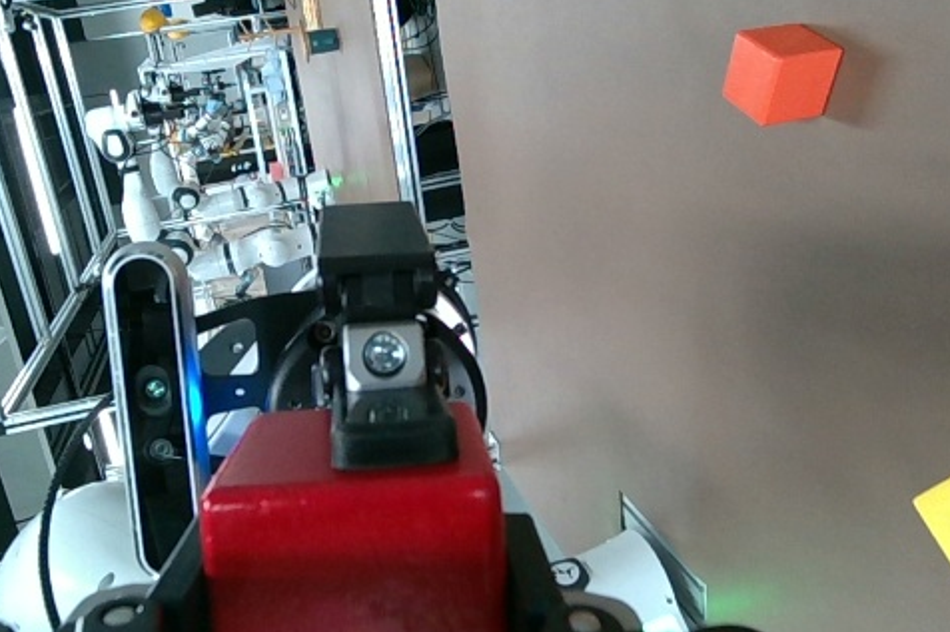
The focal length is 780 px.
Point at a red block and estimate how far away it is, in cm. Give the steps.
Location: (360, 585)
Edge pixels: (210, 583), (505, 571)
Apparent size = √((505 - 210)² + (583 - 571)²) = 295 px
Actual size ≈ 4.8 cm
Depth = focal length · actual size / apparent size = 780 · 4.8 / 295 = 12.7 cm
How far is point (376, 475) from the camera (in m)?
0.130
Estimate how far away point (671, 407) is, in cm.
83.0
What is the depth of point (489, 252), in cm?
136.7
